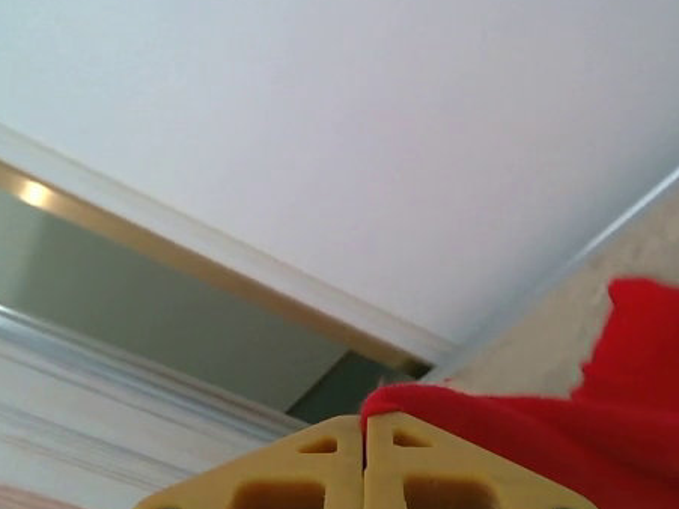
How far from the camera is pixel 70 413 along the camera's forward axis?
3.132ft

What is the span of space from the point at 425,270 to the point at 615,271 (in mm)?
305

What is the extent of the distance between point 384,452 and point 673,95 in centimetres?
76.7

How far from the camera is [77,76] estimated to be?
765mm

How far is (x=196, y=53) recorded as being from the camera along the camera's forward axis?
2.386 ft

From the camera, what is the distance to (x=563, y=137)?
0.751 m

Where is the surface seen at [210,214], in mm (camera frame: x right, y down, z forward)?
(-195, -61, 906)

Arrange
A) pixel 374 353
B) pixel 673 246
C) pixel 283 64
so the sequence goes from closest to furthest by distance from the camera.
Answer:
pixel 673 246 → pixel 283 64 → pixel 374 353

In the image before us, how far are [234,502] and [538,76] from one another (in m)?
0.721

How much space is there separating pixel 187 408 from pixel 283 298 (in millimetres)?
263

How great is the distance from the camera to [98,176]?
87.9 centimetres

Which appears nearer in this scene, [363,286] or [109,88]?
[109,88]

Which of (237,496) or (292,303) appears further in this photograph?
(292,303)

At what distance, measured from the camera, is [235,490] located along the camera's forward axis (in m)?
0.071

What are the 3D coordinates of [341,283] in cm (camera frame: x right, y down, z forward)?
(0.3, 4.7, 98.1)

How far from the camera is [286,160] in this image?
82.3 centimetres

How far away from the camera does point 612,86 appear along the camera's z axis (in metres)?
0.696

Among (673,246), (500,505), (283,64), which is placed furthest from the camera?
(283,64)

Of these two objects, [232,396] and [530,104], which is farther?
[232,396]

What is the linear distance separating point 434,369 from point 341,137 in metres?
0.435

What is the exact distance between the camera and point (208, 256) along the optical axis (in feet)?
3.125

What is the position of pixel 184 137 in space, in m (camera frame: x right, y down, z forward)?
(-0.212, -0.160, 0.815)

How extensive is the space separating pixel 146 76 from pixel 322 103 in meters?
0.227
